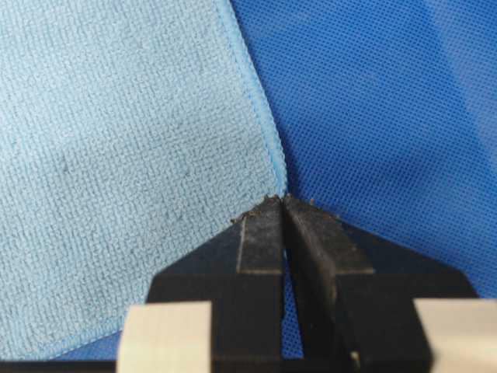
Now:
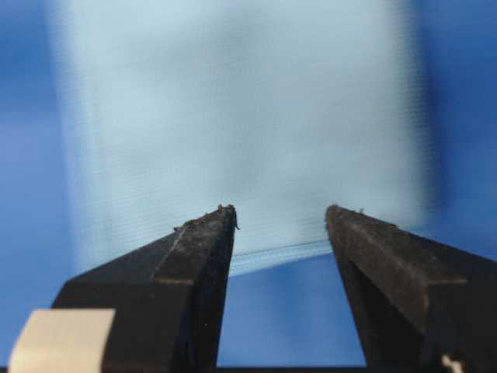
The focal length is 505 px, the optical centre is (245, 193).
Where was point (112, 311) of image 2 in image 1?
on the gripper
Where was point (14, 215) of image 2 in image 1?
out of view
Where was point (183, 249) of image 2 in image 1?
on the gripper
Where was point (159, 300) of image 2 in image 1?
on the gripper
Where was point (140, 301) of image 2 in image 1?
on the gripper
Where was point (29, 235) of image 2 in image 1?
out of view
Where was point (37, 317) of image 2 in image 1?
on the gripper
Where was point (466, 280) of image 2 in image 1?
on the gripper
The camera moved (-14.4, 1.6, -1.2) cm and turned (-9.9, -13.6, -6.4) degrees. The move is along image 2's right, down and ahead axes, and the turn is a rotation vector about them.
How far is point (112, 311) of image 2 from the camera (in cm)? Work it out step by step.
In image 1: it moves with the camera, so can't triangulate
Depth ≈ 7.7 cm
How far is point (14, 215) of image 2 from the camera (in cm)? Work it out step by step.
In image 1: out of view, so can't triangulate
Depth ≈ 22.8 cm
